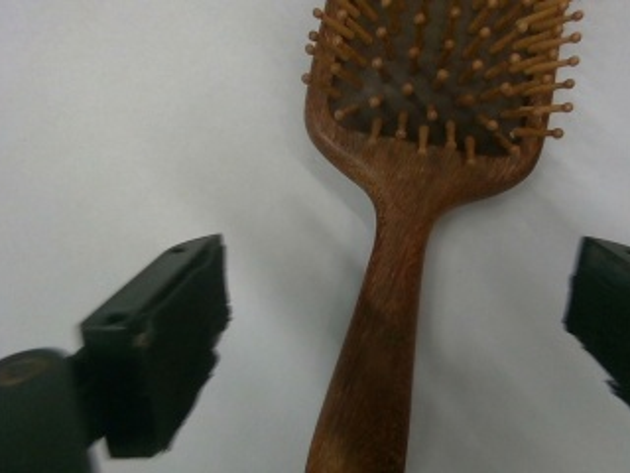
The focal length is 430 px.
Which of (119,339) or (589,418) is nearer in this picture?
(119,339)

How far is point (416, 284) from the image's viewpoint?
12.7 centimetres

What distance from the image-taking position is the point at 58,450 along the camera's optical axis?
0.163 feet

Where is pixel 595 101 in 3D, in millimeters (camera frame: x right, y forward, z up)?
(104, 148, 50)

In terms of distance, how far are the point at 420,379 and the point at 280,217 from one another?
0.243 feet

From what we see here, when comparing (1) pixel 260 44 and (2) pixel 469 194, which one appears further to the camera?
(1) pixel 260 44

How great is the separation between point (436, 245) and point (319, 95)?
0.211 ft

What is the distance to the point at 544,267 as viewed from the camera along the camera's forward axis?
0.143m

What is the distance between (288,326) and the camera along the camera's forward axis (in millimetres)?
149

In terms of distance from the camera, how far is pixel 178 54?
16.4 centimetres

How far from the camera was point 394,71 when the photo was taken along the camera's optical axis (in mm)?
128

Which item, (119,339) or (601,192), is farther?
(601,192)

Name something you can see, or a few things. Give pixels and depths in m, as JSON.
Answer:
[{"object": "handle", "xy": [377, 326], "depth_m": 0.121}]

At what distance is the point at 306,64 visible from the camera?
0.523ft

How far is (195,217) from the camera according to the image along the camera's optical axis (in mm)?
156

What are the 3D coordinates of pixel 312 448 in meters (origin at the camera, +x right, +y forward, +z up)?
(-0.001, 0.128, -0.064)

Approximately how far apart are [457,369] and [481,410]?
0.016 metres

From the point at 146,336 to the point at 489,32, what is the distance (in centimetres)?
12.2
